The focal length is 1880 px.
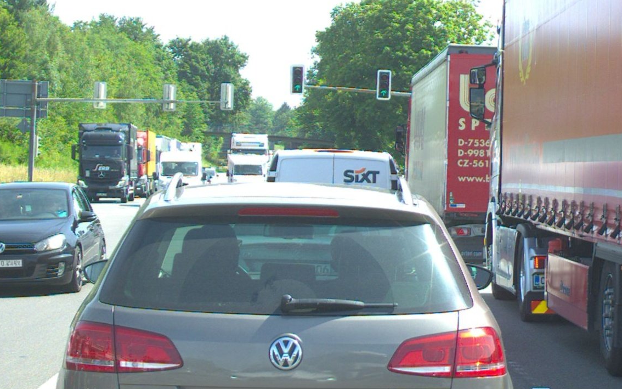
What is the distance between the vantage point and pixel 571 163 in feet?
56.6

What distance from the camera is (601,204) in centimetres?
1522

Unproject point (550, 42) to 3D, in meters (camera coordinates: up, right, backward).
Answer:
(1.52, 2.42, -18.87)

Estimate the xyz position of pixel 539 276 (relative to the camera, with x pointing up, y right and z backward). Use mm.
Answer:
(-881, 2466, -20247)

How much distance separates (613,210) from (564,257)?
4.38 metres

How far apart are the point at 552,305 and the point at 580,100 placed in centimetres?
331

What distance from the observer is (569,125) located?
17.2m

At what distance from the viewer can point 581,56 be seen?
53.9 feet

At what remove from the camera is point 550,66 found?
18988 millimetres

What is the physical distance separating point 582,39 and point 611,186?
233 centimetres

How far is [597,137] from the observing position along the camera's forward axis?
15544 millimetres

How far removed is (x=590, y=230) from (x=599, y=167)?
770 mm

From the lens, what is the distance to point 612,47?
574 inches

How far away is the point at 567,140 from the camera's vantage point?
1765 cm

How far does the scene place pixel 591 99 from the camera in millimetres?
15785

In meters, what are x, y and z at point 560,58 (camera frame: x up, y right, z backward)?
(1.29, 2.40, -18.00)

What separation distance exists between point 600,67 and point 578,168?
1596mm
